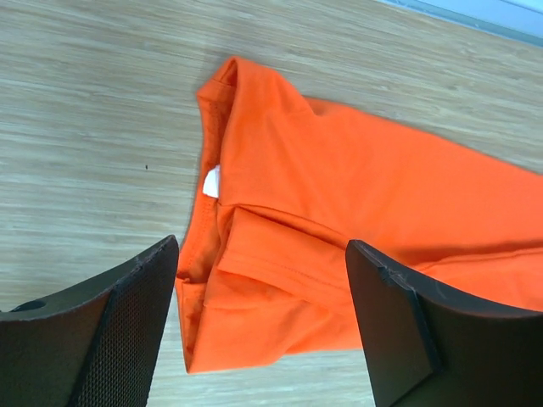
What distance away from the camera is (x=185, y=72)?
0.241m

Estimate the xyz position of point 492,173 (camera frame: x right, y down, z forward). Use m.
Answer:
(0.217, -0.031, 0.324)

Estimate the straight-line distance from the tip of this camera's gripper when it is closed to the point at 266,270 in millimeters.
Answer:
120

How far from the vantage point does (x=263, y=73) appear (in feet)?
0.786

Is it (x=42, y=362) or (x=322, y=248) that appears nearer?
(x=42, y=362)

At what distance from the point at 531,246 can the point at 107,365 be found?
420 millimetres

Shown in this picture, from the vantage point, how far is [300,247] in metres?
0.268

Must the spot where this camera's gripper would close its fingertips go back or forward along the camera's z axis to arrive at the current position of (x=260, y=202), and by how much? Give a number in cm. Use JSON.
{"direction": "forward", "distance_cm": 11.1}

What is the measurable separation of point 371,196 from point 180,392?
23.7 centimetres

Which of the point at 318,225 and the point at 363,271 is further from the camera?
the point at 318,225

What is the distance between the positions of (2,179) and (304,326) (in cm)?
25.3

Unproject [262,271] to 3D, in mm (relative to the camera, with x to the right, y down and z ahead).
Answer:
(-8, 52, 264)

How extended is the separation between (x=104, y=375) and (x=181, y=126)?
7.63 inches

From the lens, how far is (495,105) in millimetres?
313

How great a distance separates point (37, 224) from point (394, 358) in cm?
24.6

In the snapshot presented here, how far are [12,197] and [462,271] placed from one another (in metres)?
0.394

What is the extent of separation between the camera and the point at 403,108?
289 mm

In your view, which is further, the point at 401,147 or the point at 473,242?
the point at 473,242

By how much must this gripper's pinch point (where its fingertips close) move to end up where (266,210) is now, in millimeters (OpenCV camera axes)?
(-1, -14, 113)

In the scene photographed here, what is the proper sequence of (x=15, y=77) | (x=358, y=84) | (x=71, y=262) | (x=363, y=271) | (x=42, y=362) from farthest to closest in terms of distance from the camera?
(x=358, y=84), (x=71, y=262), (x=15, y=77), (x=363, y=271), (x=42, y=362)

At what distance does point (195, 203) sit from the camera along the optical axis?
25.7 centimetres

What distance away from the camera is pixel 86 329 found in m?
0.075

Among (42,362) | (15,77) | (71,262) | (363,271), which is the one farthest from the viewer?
(71,262)

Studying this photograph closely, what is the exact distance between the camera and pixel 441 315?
73mm

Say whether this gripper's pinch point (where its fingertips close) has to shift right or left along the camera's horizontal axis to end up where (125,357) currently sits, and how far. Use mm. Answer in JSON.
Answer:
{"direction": "left", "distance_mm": 39}

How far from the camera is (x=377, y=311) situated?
0.113 m

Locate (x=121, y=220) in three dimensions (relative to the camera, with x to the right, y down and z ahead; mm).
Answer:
(-112, 11, 247)
